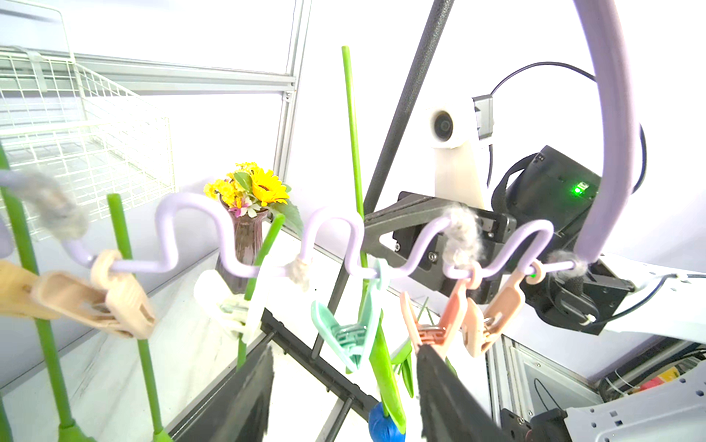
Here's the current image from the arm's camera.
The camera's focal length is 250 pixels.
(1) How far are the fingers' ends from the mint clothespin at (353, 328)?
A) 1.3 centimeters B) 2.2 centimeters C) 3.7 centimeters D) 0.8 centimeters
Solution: C
